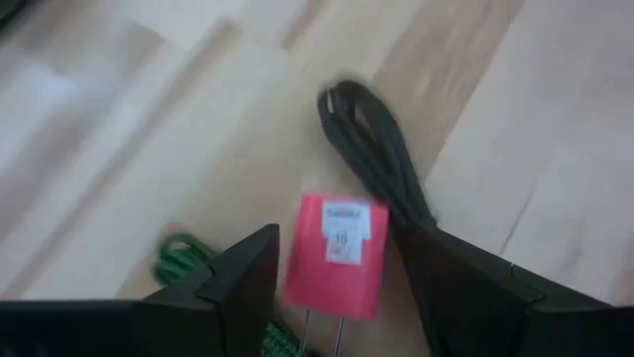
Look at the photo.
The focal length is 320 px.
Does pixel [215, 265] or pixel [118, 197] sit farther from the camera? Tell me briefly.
It would be pixel [118, 197].
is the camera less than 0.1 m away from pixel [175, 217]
No
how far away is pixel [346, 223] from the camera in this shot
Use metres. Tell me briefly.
The depth is 0.107 m.
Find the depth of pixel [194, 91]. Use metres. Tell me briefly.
I'd estimate 0.166 m.
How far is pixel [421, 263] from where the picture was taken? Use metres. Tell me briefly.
Approximately 0.101 m.
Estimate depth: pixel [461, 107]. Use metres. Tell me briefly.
I'd estimate 0.159 m.
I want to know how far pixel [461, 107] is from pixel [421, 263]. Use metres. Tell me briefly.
Close to 0.093 m.
